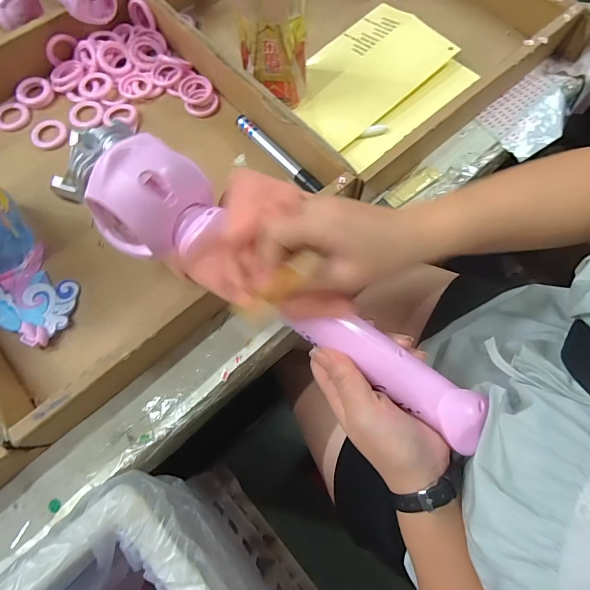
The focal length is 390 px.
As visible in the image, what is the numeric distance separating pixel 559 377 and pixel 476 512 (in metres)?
0.101

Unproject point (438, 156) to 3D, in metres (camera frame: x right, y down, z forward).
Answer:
(0.156, -0.151, 0.422)

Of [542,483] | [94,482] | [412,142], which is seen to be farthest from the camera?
[412,142]

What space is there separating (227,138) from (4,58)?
0.260 m

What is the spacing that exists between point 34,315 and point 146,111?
0.817 feet

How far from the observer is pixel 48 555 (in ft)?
0.860

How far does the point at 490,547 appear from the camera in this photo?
21.9cm

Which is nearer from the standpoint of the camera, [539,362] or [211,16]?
[539,362]

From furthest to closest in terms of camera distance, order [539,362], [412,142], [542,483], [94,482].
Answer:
[412,142] > [94,482] > [539,362] > [542,483]

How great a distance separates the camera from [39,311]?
1.161 ft

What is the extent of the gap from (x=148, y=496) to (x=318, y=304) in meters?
0.193

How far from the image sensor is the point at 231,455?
868 millimetres

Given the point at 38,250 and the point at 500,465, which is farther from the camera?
the point at 38,250

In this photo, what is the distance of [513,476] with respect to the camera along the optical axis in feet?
0.723

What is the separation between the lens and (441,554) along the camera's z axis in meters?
0.269

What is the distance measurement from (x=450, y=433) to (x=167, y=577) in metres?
0.224

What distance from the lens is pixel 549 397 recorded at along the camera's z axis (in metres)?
0.235

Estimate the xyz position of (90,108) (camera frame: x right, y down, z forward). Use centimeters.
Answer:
(-22.8, -20.8, 43.2)

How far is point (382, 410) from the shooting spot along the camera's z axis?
25.9 centimetres

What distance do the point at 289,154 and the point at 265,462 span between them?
71.6 cm

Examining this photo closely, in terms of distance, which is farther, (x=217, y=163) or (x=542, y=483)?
(x=217, y=163)

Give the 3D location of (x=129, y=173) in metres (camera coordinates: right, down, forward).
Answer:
(-0.110, -0.081, 0.256)

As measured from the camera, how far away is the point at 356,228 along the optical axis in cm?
24.6
